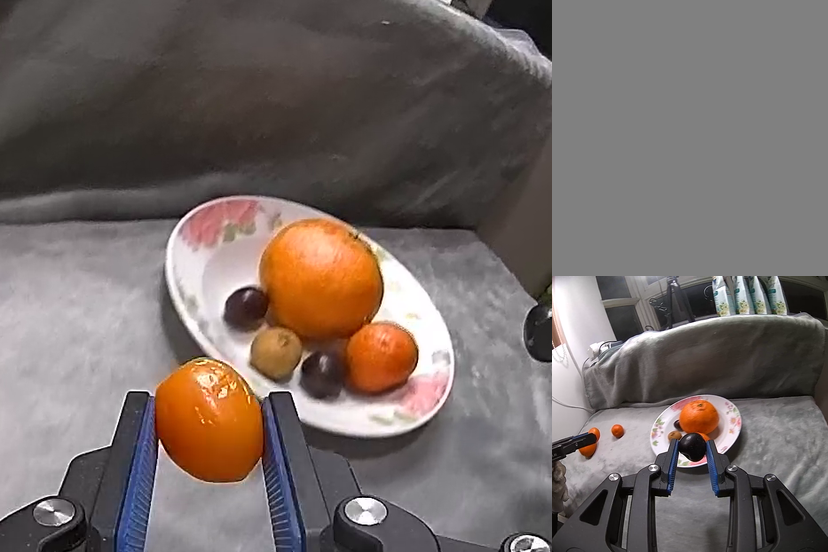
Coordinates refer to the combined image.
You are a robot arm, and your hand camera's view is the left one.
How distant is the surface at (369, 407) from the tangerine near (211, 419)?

18.3 cm

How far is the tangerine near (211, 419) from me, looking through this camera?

10.9 cm

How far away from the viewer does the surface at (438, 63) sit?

37.4 cm

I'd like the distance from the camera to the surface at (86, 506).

8.0 cm

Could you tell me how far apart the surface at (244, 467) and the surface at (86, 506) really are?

4.0 cm

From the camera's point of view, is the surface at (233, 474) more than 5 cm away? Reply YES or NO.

YES

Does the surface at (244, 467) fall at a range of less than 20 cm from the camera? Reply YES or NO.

YES

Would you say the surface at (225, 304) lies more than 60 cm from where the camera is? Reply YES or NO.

NO

